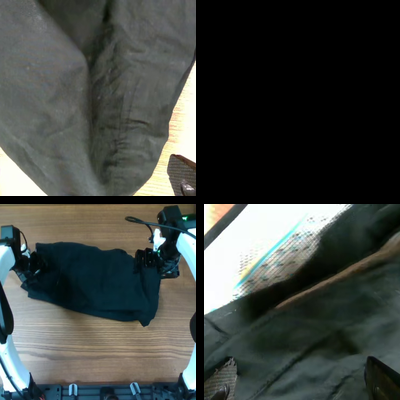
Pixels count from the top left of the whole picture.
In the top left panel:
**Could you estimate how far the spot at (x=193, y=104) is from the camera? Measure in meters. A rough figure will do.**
0.20 m

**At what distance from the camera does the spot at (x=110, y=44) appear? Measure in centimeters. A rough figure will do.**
18 cm

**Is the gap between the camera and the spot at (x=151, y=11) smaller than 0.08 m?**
no

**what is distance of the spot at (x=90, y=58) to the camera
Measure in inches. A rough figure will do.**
7 in

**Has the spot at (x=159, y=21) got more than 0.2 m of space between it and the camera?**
no

